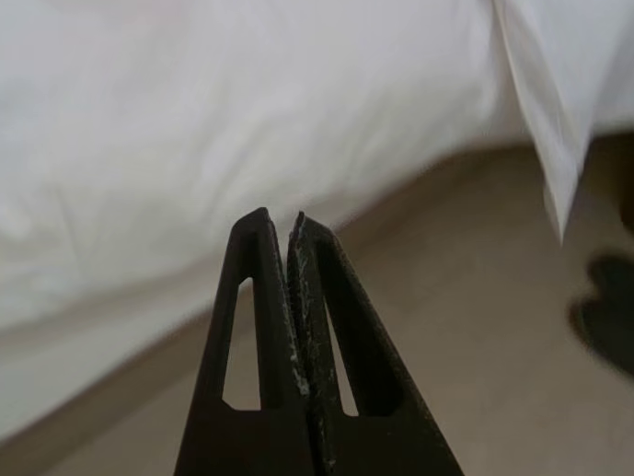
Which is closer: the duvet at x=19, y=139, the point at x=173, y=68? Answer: duvet at x=19, y=139
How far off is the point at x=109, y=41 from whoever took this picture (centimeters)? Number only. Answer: 38.3
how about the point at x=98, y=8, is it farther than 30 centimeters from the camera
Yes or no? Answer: yes
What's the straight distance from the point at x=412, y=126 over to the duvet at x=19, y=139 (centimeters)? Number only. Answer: 32.6
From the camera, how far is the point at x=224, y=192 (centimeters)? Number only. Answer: 41.8
